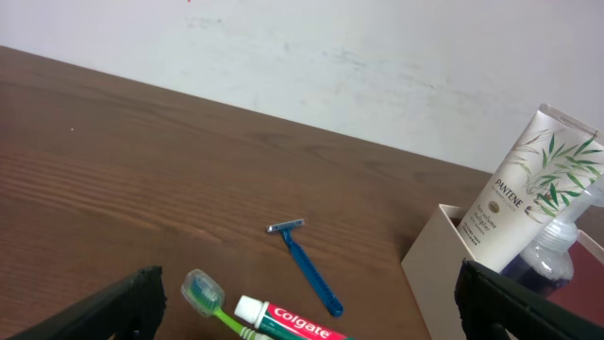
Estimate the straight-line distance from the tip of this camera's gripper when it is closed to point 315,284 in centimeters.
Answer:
21.9

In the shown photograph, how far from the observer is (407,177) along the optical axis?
551 millimetres

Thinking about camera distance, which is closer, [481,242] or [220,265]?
[481,242]

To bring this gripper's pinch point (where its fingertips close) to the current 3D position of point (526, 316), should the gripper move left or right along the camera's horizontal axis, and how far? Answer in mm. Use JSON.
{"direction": "right", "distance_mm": 49}

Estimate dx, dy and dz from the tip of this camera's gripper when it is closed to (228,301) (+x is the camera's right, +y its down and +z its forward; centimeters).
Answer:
(-6.4, 8.0, 16.9)

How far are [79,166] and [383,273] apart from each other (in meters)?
0.369

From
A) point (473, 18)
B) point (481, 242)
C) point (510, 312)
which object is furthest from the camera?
point (473, 18)

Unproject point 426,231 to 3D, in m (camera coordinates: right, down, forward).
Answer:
(0.127, 0.064, 0.319)

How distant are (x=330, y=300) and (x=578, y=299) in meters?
0.282

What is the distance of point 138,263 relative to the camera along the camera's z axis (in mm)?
272

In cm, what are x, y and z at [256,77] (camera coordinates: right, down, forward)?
(-8.9, -17.2, 56.9)

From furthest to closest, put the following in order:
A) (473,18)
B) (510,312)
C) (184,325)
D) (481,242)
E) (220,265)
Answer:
(473,18) > (220,265) > (481,242) > (184,325) > (510,312)

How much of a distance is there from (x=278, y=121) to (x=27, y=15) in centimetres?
46.3

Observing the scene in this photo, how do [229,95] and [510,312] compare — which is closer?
[510,312]

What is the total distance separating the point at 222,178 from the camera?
1.329ft

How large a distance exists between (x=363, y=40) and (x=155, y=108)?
1.230ft

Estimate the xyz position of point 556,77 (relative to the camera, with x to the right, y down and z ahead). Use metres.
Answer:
(0.464, -0.170, 0.558)

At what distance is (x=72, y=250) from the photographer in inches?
10.42

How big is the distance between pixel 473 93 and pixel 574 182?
16.52 inches

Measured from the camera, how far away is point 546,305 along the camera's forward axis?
0.214 ft

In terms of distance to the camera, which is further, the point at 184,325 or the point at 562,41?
the point at 562,41

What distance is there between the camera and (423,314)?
0.990ft

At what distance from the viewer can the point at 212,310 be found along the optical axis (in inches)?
9.67

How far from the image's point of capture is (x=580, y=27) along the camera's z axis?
51.4 cm

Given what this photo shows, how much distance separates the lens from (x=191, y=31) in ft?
1.735

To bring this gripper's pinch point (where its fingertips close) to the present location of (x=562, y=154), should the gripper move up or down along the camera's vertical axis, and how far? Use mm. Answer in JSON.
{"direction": "up", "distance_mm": 45}

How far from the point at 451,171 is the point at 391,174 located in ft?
0.555
